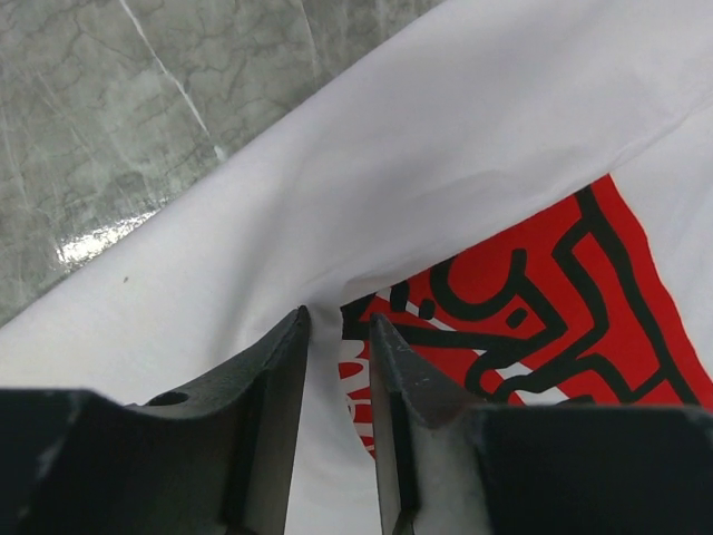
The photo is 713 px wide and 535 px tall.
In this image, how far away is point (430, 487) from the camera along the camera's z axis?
4.8 cm

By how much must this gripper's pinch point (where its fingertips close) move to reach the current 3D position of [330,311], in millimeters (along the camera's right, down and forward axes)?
(-4, -2, 18)

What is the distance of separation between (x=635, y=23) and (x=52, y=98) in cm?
20.6

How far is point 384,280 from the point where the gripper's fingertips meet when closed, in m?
0.028

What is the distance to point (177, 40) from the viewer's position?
0.474 ft

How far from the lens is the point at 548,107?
0.160 m

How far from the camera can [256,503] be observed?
78mm

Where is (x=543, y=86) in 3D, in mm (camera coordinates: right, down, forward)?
(68, -67, 157)

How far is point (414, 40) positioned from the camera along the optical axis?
0.477ft

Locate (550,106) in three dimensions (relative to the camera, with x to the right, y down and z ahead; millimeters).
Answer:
(72, -60, 160)

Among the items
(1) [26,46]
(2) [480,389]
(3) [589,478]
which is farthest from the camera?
(2) [480,389]

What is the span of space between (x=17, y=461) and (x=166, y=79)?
146mm

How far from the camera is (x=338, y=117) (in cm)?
14.7

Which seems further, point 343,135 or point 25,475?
point 343,135

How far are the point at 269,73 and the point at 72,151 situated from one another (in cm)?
7.2

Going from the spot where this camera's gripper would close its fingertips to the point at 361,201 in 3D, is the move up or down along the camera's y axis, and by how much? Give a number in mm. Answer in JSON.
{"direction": "up", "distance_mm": 42}

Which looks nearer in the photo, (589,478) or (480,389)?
(589,478)

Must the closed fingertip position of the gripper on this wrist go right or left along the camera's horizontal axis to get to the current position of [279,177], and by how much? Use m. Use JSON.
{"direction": "left", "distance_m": 0.020}

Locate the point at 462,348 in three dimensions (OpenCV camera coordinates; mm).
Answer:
(45, 32, 180)

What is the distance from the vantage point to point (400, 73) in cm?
14.7

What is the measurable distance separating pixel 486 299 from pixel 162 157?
0.439 ft

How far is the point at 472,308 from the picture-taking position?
177 millimetres

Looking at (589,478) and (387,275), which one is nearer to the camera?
(589,478)

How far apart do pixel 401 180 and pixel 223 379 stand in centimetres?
9.8

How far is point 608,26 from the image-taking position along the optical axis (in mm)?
156

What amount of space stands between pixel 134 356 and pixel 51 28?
0.112m

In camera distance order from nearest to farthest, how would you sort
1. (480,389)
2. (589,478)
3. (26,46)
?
(589,478), (26,46), (480,389)
